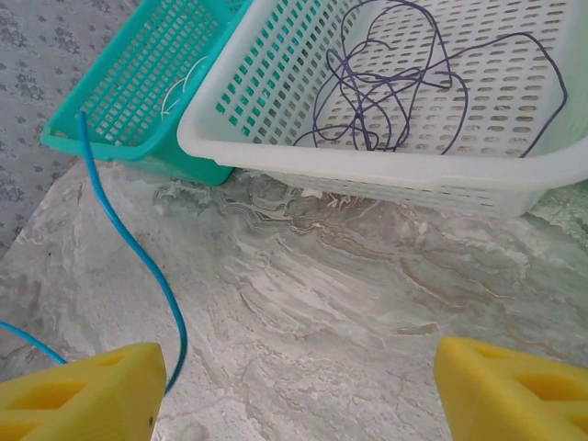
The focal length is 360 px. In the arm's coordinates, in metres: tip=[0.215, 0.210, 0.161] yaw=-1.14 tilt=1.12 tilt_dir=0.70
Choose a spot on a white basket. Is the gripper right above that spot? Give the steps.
White basket: at (250, 107)
Going straight down, the gripper lands at: (425, 414)
Error right in the image ≈ -0.078 m
Error up in the image ≈ 0.227 m
Image right, in the arm's axes = (cos(yaw), sin(yaw)) = (cos(-1.14), sin(-1.14)) = (0.418, -0.909)
Image up, in the arm's axes = (-sin(yaw), cos(yaw)) = (0.909, 0.418)
Move = error right * image right + error up * image up = -0.078 * (0.418, -0.909) + 0.227 * (0.909, 0.418) = (0.174, 0.166) m
New position = tip + move = (0.215, 0.210) + (0.174, 0.166) = (0.389, 0.376) m
Distance to move = sqrt(0.174^2 + 0.166^2) = 0.240 m
Lined up (within 0.02 m)? 0.240 >= 0.02, so no
